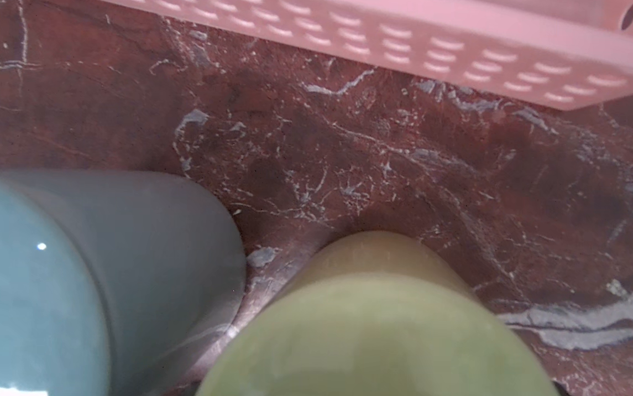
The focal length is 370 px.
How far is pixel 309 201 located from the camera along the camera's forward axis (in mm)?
164

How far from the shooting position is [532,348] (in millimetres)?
147

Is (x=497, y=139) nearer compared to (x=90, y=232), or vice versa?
(x=90, y=232)

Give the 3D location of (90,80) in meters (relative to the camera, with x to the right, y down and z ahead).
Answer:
(-0.099, -0.049, 0.182)

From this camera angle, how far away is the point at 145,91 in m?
0.177

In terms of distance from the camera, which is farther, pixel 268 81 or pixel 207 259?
pixel 268 81

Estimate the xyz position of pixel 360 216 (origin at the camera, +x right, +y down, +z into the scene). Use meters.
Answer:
(0.020, 0.007, 0.160)

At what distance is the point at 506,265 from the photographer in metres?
0.148

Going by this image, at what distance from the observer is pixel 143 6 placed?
0.163m

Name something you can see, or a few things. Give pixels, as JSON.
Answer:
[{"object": "yellow-green canister", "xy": [377, 378]}]

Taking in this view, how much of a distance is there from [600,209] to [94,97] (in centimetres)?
22.4

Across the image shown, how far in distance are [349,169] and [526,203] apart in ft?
0.247

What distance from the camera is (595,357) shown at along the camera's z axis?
0.465 feet

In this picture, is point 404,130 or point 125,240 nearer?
point 125,240

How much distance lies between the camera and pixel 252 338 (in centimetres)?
6.6

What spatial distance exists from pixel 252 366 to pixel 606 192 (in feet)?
0.496

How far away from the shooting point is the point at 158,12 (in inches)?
6.66

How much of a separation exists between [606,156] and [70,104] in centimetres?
23.4
